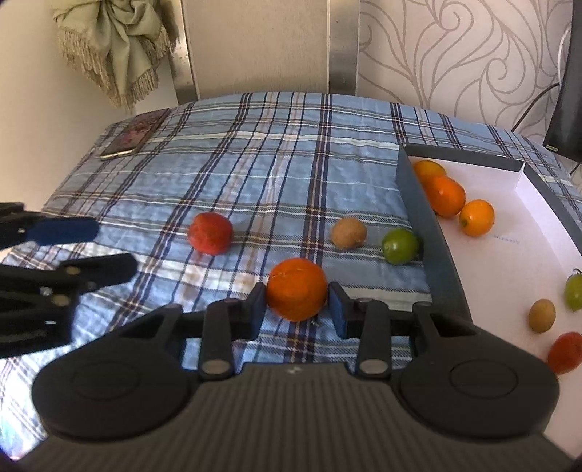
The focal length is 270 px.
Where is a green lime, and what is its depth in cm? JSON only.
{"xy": [400, 246], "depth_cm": 18.0}
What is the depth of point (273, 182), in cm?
26.6
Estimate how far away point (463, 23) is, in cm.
34.3
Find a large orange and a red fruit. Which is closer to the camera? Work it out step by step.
Large orange: at (297, 289), depth ~ 13.1 cm
Red fruit: at (211, 232), depth ~ 18.9 cm
Comparison: 13.1 < 18.9
Answer: large orange
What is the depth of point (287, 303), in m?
0.130
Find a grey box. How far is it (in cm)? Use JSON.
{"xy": [418, 203], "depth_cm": 19.4}
